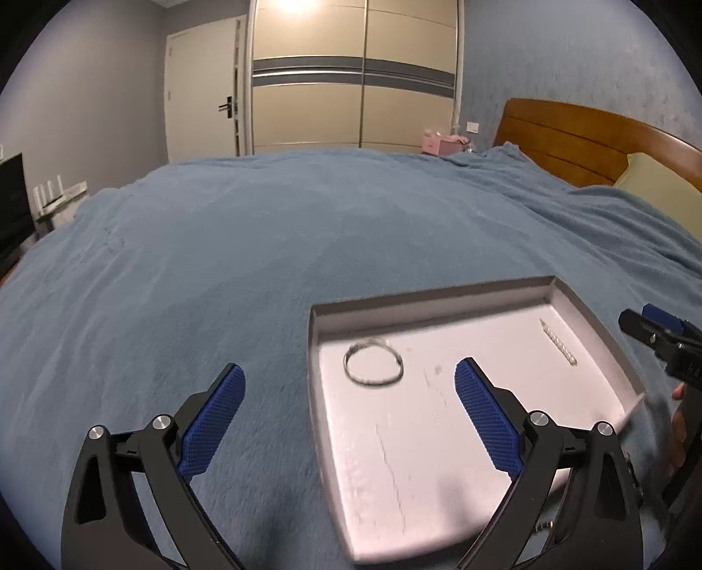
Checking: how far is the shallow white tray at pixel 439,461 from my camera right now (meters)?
Looks like 0.146 meters.
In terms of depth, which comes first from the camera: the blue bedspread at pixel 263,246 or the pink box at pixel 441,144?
It's the blue bedspread.
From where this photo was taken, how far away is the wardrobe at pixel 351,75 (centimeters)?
Roughly 166.7 centimeters from the viewpoint.
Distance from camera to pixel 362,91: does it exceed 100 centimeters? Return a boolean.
true
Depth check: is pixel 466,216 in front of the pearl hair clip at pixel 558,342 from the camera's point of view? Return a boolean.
false
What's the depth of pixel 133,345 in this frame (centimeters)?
Approximately 19.7 centimeters.
